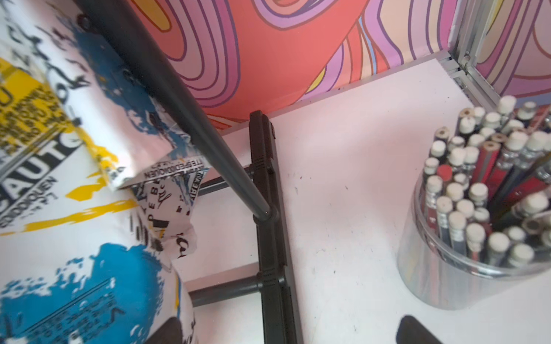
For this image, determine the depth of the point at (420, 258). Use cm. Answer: 19.0 centimeters
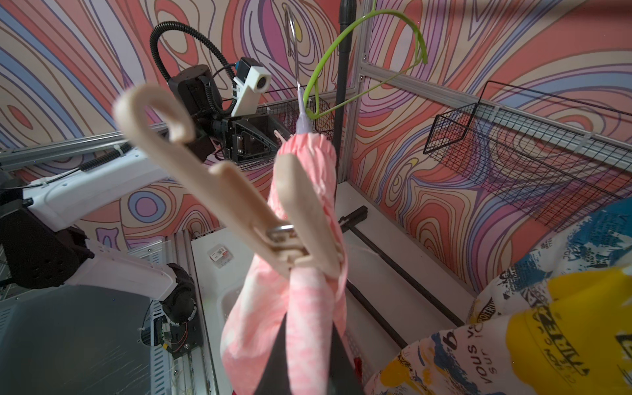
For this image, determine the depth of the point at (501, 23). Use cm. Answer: 47.0 centimeters
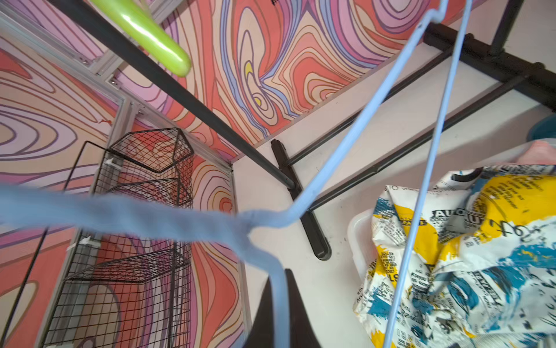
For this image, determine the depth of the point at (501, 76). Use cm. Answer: 43.1 centimeters
